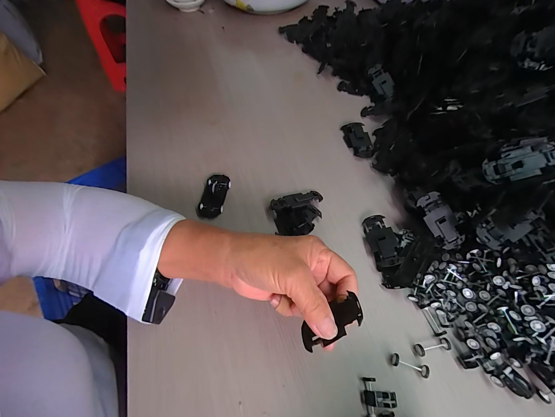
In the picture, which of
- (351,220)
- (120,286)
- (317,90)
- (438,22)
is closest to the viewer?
(120,286)

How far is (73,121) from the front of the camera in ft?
4.97

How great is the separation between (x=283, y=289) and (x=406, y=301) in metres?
0.15

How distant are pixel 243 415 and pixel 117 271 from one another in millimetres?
171

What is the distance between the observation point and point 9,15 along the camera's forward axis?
61.61 inches

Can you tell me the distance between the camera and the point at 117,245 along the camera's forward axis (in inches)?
9.32

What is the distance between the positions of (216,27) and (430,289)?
0.65 m

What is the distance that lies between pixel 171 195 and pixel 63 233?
0.397 ft

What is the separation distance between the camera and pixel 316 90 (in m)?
0.47

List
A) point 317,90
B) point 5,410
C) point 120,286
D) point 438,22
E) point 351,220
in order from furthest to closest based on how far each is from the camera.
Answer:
point 317,90 → point 438,22 → point 351,220 → point 120,286 → point 5,410

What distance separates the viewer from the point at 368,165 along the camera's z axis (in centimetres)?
36.2

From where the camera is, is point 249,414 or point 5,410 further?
point 249,414

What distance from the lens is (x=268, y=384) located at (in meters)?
0.23

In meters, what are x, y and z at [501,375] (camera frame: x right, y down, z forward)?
(0.200, 0.149, 0.227)

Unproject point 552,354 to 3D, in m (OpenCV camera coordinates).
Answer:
(0.240, 0.127, 0.222)

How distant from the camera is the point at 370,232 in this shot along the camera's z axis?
0.30 m

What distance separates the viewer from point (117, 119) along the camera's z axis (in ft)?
4.84

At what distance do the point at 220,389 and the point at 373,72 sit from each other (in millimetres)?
480

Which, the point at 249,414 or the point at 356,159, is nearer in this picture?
the point at 249,414

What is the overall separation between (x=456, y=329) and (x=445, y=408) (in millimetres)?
70

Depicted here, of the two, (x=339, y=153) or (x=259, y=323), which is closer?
(x=259, y=323)

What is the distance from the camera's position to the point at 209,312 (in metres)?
0.27

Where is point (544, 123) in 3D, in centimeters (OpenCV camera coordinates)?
(27.1, -8.6, 25.9)
